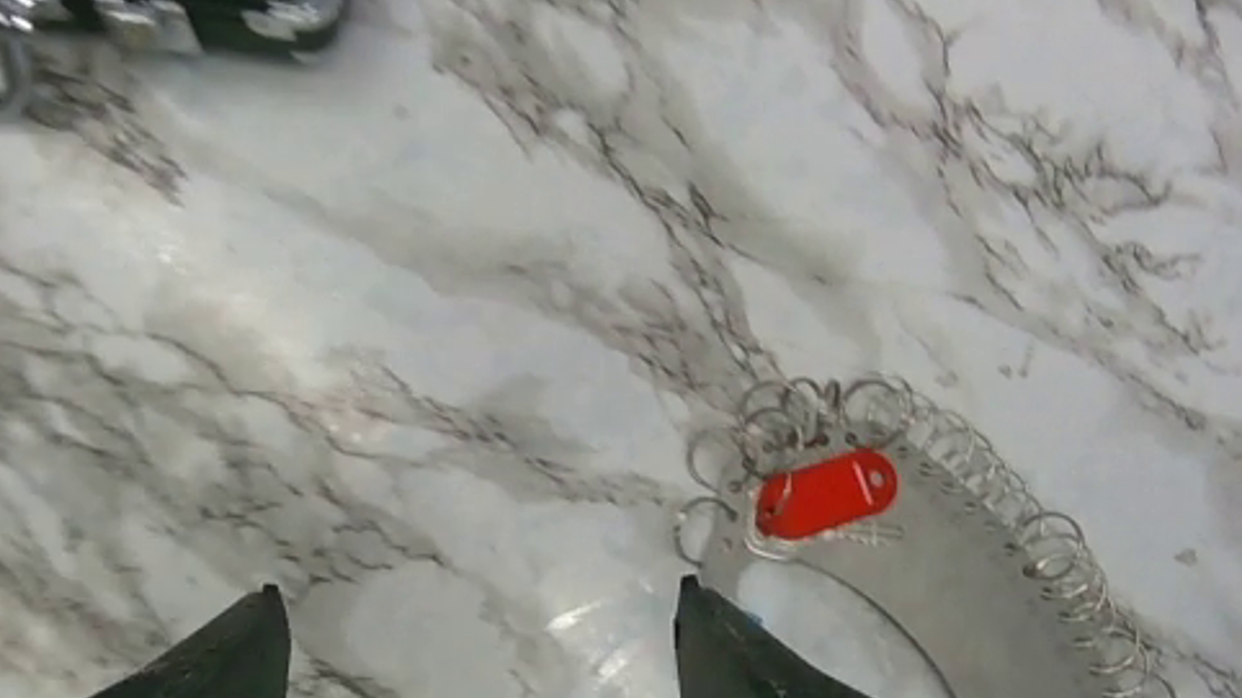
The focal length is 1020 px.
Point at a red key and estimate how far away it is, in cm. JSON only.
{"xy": [820, 498], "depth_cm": 33.8}
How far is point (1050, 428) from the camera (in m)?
0.349
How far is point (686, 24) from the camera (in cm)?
35.8
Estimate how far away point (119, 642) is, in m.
0.325
